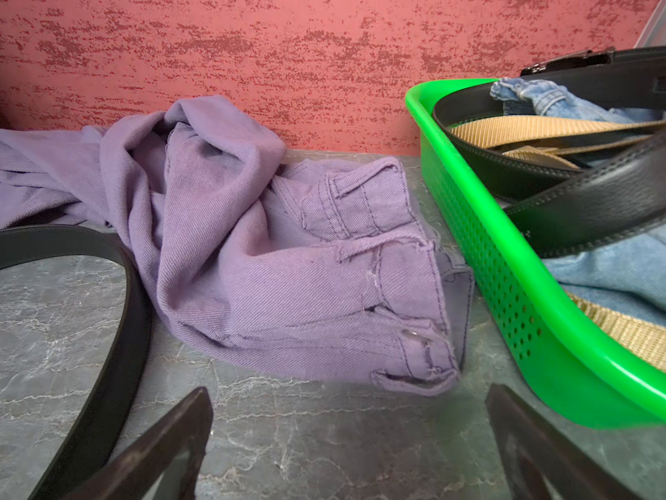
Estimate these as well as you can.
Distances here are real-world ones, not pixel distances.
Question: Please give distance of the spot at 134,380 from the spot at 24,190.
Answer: 26.7 cm

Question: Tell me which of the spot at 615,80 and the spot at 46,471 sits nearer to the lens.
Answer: the spot at 46,471

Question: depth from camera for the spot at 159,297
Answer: 18.5 cm

